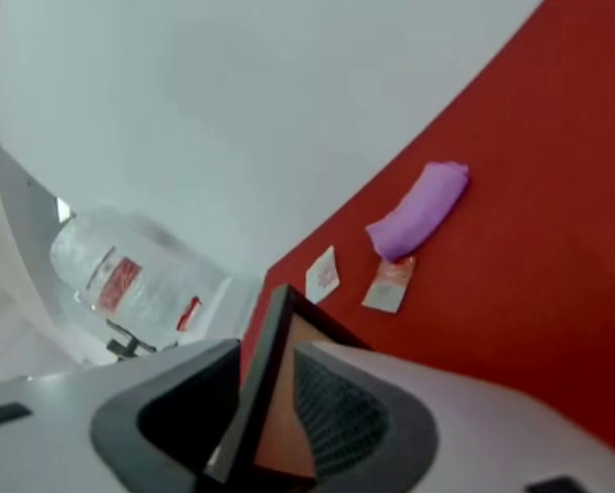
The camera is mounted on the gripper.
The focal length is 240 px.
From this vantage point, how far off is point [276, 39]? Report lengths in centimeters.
approximately 35.0 centimeters
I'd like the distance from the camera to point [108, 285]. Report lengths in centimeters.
approximately 49.4 centimeters
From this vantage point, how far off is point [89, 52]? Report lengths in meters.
approximately 0.339 meters
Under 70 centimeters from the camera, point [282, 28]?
yep
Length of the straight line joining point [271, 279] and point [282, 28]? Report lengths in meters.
approximately 0.587 meters
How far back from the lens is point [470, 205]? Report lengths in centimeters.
approximately 25.8 centimeters
